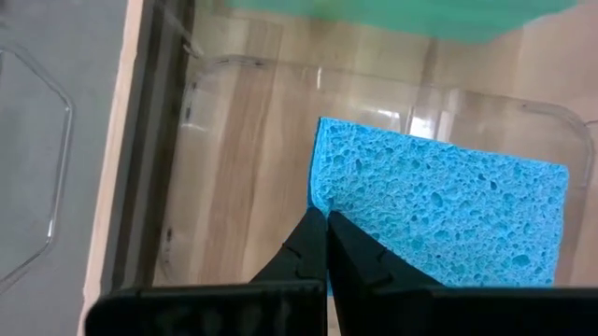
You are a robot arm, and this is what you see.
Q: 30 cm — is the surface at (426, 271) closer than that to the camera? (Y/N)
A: Y
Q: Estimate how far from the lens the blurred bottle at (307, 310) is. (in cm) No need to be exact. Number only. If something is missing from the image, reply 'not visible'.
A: not visible
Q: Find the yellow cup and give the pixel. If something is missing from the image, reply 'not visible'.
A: not visible
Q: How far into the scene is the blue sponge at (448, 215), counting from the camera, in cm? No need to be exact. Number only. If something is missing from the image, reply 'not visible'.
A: 12
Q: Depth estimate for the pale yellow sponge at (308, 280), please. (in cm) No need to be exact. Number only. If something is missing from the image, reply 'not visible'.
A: not visible
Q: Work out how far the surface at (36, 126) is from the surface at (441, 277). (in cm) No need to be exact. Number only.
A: 26
